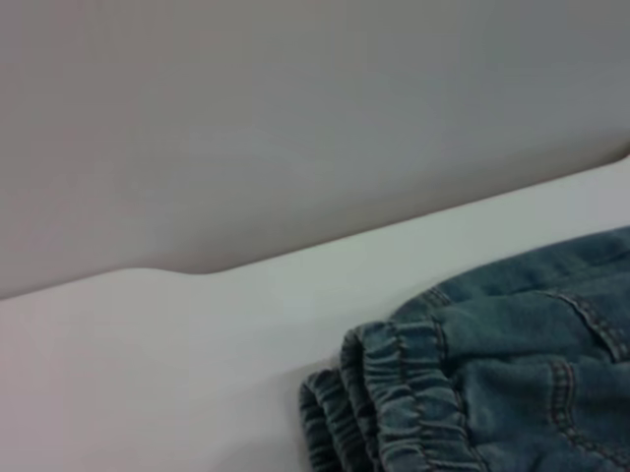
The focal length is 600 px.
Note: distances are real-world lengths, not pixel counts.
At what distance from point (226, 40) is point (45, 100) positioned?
91 mm

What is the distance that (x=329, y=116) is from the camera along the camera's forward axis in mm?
354

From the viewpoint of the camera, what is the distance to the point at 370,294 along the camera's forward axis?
1.188 feet

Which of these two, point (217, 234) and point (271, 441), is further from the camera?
point (217, 234)

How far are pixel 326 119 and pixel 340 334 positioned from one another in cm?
12.7

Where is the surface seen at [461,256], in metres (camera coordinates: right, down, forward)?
(0.097, 0.011, 0.383)

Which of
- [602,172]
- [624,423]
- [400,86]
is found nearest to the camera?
[624,423]

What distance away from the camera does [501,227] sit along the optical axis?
1.312 feet

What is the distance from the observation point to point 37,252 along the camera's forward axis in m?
0.35

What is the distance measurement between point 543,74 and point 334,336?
0.22 m

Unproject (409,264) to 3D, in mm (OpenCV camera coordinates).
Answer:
(64, 16, 380)

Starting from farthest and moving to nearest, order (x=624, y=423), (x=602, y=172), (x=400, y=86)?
(x=602, y=172), (x=400, y=86), (x=624, y=423)

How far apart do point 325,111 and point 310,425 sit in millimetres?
175

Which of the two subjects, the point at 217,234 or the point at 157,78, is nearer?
the point at 157,78

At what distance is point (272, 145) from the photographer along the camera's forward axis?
35.5 centimetres

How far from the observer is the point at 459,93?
377 millimetres

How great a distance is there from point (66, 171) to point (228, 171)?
0.09 m

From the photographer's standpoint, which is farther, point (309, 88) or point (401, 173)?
point (401, 173)

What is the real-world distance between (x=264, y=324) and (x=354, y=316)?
53 mm

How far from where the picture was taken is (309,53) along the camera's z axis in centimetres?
31.8

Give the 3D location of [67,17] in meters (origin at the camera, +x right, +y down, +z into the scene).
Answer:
(-0.105, -0.097, 0.265)

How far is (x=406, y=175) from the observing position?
0.42 m

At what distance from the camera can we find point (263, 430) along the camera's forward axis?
0.982ft
